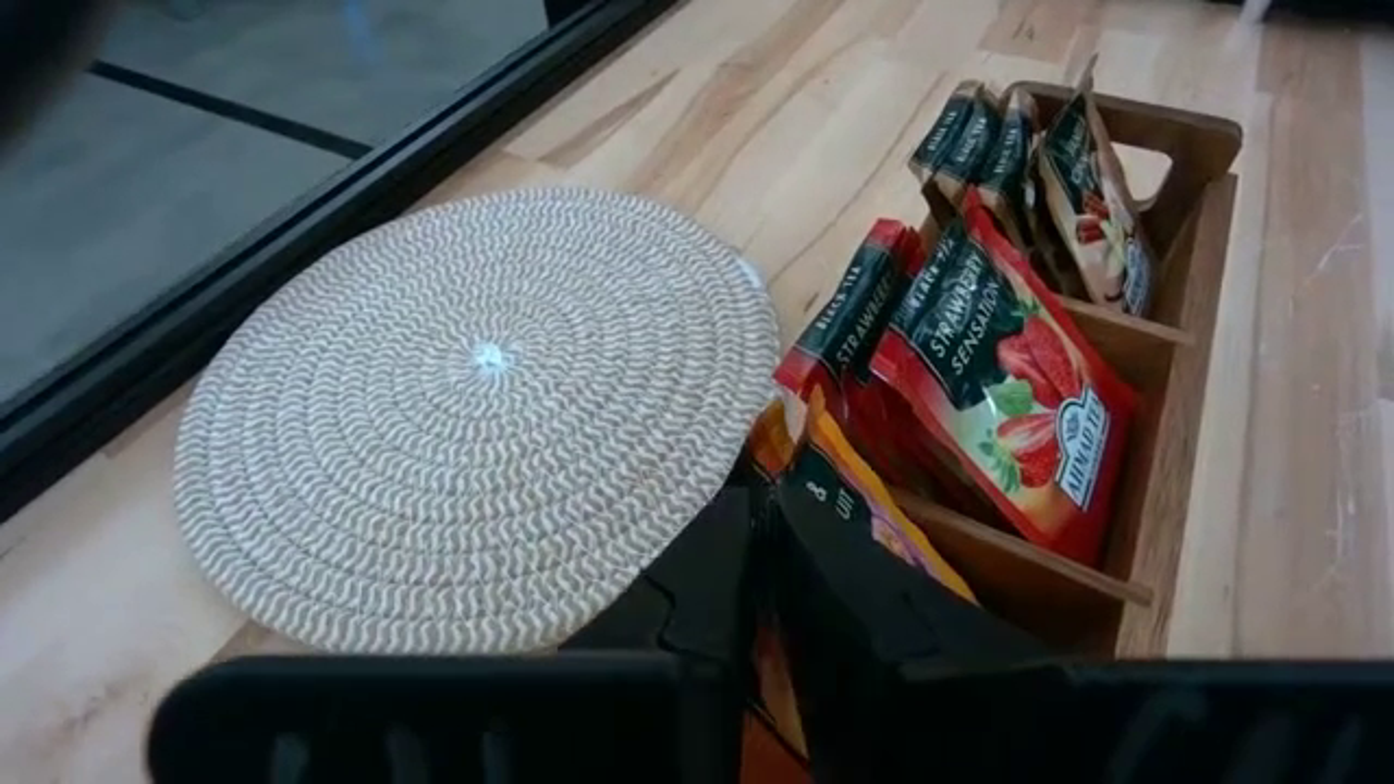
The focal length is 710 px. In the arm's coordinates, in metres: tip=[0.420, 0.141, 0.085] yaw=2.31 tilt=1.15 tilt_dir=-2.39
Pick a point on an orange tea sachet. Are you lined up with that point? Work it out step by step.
Orange tea sachet: at (874, 512)
Spot straight below the gripper: (756, 716)
Gap right in the picture ≈ 0.021 m
Gap up in the picture ≈ 0.013 m
Picture right, in the arm's axes = (cos(yaw), sin(yaw)) = (cos(2.31), sin(2.31)) = (-0.674, 0.739)
Picture up, in the arm's axes = (-sin(yaw), cos(yaw)) = (-0.739, -0.674)
Move = gap right · picture right + gap up · picture up = 0.021 · (-0.674, 0.739) + 0.013 · (-0.739, -0.674) = (-0.024, 0.007) m
Goal = tip + move = (0.420, 0.141) + (-0.024, 0.007) = (0.396, 0.148) m
Length of the move = √((-0.024)² + 0.007²) = 0.025 m
Lined up (within 0.02 m)? 0.025 ≥ 0.02, so no
